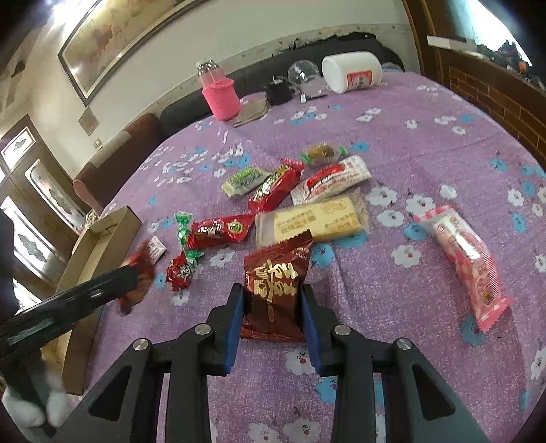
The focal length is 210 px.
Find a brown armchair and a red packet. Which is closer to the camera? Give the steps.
Brown armchair: pixel (106, 171), depth ≈ 107.7 cm
Red packet: pixel (281, 182), depth ≈ 19.3 cm
Comparison: 19.3 < 107.7
Closer: red packet
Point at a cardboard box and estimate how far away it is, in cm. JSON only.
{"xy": [89, 249], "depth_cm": 33.8}
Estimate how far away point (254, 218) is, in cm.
19.1
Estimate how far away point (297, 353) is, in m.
0.110
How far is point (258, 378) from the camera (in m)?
0.107
